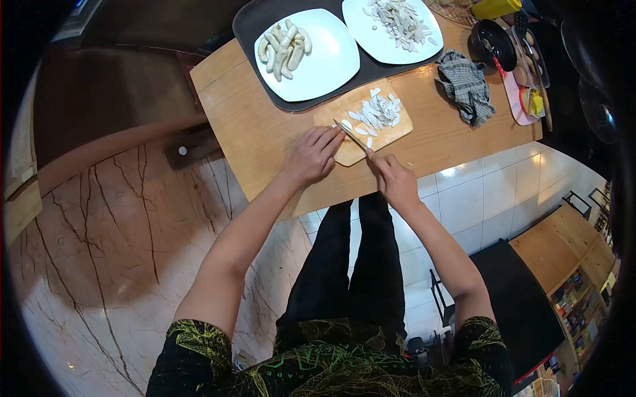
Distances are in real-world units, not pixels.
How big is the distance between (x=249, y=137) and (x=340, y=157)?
0.239 metres

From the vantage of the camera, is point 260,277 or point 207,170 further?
point 260,277

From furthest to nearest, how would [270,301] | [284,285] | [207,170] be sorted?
1. [284,285]
2. [270,301]
3. [207,170]

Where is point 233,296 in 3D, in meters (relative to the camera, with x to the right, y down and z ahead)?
(-0.120, 0.129, 0.261)

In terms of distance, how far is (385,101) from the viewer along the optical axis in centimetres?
37.8

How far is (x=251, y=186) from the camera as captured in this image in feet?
1.793

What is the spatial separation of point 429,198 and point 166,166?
1.355 m

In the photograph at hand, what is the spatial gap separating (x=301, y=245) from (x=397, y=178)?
0.891 m

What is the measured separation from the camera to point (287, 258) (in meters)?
1.001

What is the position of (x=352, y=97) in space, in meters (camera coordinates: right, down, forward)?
(0.083, -0.245, 0.399)

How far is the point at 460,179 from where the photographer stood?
1028mm

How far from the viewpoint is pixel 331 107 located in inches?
16.45

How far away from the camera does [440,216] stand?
1.161 m

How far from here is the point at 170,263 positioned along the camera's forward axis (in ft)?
1.318

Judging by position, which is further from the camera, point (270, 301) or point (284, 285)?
point (284, 285)

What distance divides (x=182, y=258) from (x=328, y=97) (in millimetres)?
543

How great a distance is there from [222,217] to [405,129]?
616 millimetres

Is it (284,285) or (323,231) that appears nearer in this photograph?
(323,231)

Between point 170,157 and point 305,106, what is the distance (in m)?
0.412

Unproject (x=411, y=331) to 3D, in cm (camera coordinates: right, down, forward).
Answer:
(104.9, 134.2, 173.2)

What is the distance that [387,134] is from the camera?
427 mm

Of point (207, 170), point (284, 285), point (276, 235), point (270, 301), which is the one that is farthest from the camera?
point (276, 235)

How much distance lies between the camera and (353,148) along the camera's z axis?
456 mm
